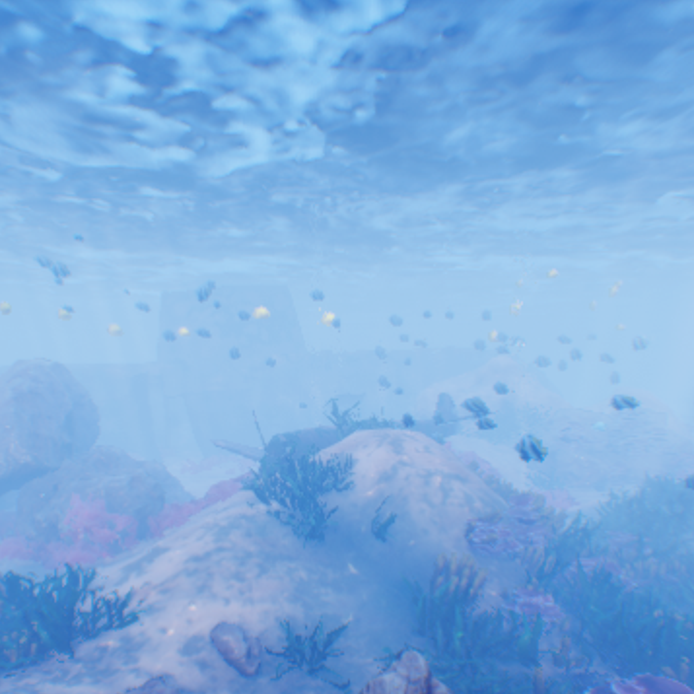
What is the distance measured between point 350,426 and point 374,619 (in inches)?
347

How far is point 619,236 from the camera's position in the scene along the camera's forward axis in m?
38.1

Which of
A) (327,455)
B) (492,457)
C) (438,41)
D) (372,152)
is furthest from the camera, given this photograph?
(492,457)

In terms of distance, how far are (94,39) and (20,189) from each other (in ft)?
43.2

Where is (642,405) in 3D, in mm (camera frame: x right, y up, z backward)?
(16152, -3489, -35553)

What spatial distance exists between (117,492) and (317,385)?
23743 millimetres

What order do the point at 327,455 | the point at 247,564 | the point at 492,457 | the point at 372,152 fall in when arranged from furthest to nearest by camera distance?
the point at 492,457 > the point at 372,152 > the point at 327,455 > the point at 247,564

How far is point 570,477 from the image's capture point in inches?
1139

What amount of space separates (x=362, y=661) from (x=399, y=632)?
118 centimetres

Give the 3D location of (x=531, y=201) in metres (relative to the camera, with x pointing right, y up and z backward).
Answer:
(8.06, 6.21, -29.49)

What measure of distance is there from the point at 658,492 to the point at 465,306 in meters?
59.8

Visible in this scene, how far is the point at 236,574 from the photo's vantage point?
12006mm

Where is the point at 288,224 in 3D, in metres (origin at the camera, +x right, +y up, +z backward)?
(-3.10, 6.00, -32.63)

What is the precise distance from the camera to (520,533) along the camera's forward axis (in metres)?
15.4

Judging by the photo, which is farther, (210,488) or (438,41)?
(210,488)

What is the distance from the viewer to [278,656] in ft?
34.4

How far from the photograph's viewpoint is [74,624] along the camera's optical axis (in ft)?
35.5

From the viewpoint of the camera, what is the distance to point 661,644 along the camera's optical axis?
36.7 feet

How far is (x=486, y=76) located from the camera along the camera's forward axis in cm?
1691

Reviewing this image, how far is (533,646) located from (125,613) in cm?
763

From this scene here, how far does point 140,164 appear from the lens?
73.8ft

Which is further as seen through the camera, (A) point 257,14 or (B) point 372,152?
(B) point 372,152

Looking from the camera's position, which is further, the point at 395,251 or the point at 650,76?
the point at 395,251
